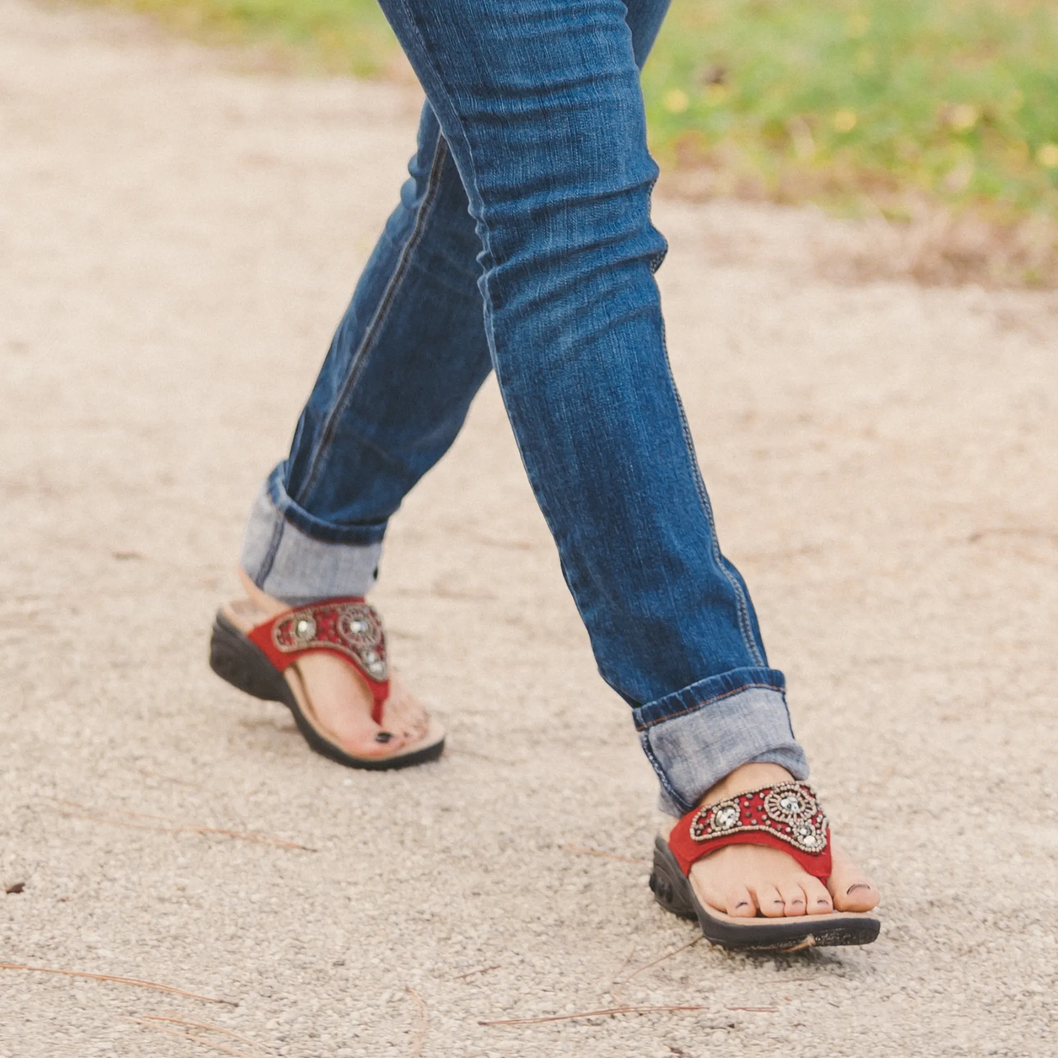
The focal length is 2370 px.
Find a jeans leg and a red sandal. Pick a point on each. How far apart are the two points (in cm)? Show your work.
Jeans leg: pixel (381, 394), depth ≈ 192.6 cm
Red sandal: pixel (296, 640), depth ≈ 200.3 cm
Gap in the image plane ≈ 21.7 cm
Depth gap = 200.3 - 192.6 = 7.7 cm
Total distance = √(gap in the image plane² + depth gap²) = √(21.7² + 7.7²) = 23.0 cm
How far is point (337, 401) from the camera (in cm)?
194.0
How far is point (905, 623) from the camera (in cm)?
234.4
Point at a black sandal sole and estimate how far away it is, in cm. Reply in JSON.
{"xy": [277, 687], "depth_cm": 202.1}
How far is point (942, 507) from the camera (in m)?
2.645
